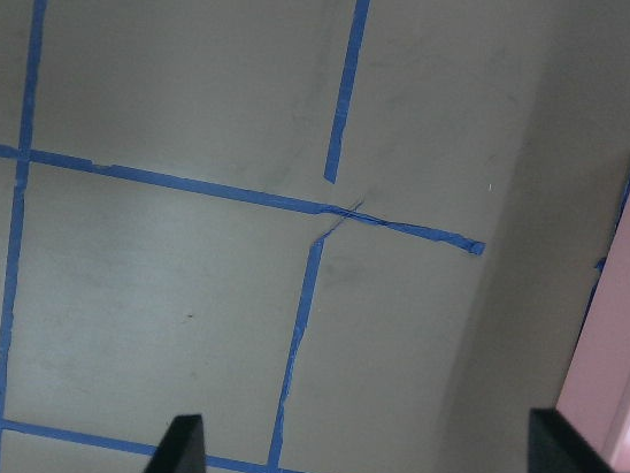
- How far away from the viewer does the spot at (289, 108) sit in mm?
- about 417 mm
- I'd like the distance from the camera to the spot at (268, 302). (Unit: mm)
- about 445 mm
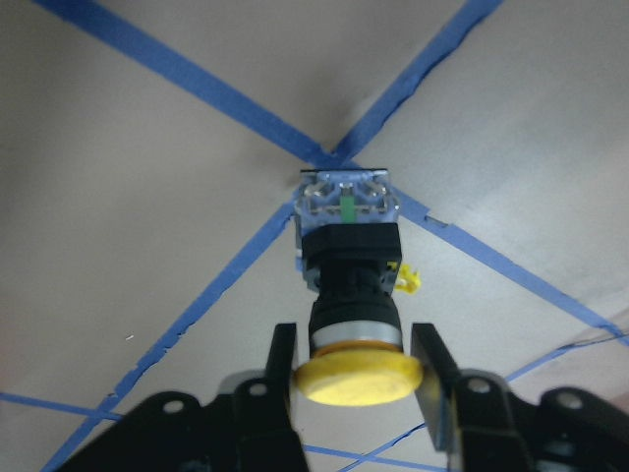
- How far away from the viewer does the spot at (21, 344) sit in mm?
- about 241 mm
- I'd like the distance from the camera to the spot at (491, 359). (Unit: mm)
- about 324 mm
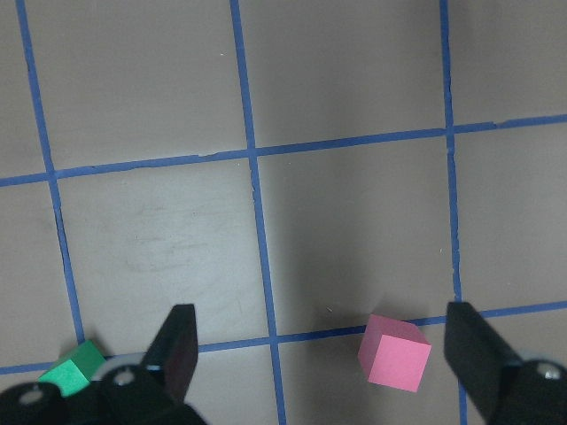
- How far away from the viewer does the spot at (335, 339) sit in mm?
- about 530 mm
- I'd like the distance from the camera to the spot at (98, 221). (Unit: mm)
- about 500 mm
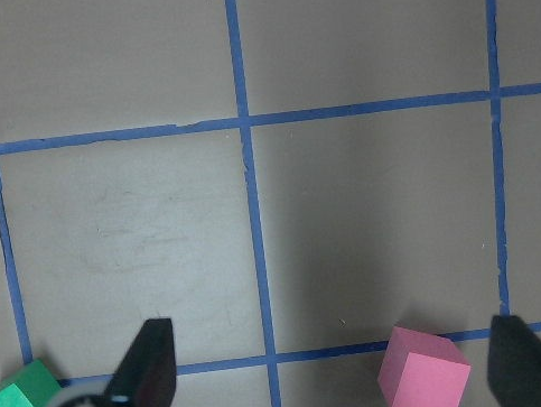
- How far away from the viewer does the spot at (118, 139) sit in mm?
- about 498 mm
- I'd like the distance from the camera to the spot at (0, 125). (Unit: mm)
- about 497 mm
